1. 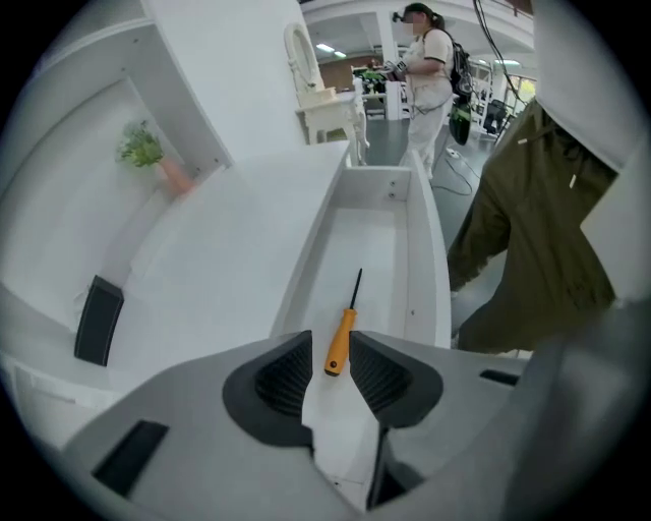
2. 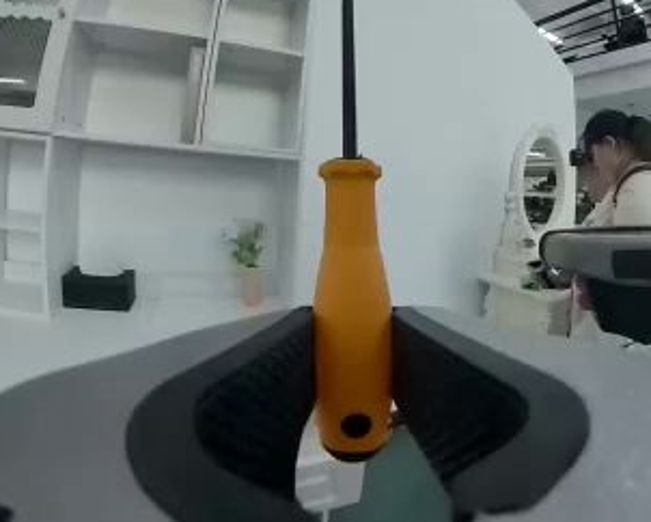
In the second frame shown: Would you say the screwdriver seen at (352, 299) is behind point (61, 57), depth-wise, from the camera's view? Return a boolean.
False

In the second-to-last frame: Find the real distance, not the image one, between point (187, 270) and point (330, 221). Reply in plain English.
The vector from point (187, 270) to point (330, 221) has a length of 11.1in.

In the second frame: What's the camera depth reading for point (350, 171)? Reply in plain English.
Point (350, 171) is at a depth of 4.3in.

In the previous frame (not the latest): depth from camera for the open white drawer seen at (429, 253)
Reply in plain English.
From the look of it, the open white drawer seen at (429, 253) is 5.9in from the camera.

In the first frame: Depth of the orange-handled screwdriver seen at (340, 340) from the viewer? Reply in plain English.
The distance between the camera and the orange-handled screwdriver seen at (340, 340) comes out to 7.5in.

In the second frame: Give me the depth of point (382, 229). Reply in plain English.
The distance between the lens and point (382, 229) is 52.4in.

